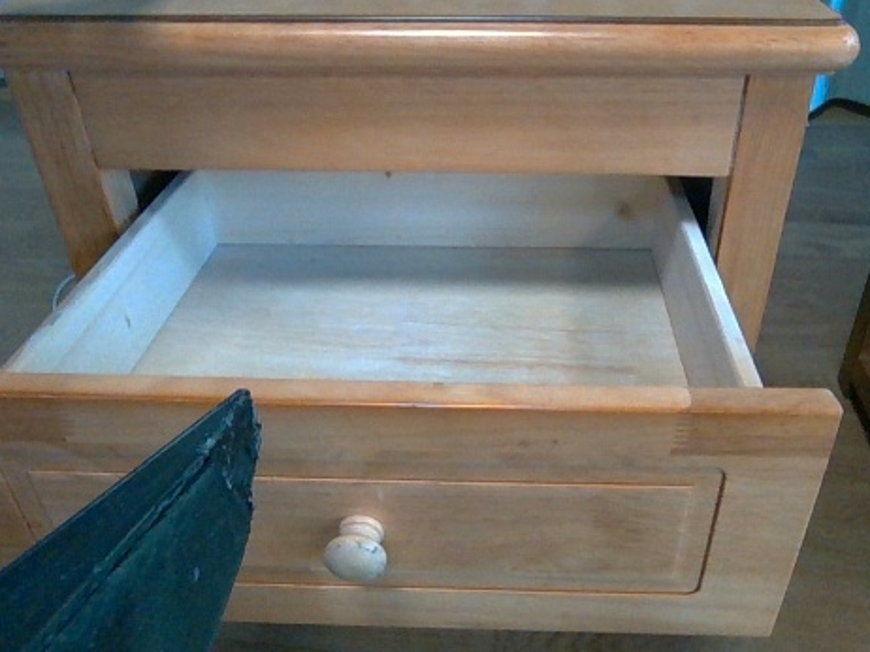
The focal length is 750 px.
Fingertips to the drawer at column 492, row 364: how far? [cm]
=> about 36.4 cm
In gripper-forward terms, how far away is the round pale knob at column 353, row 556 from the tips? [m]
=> about 0.118 m
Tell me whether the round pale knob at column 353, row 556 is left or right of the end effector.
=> left
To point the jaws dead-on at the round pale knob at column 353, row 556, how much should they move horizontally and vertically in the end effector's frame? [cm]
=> left by 6.3 cm, then down by 18.7 cm
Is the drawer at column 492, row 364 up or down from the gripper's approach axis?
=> down
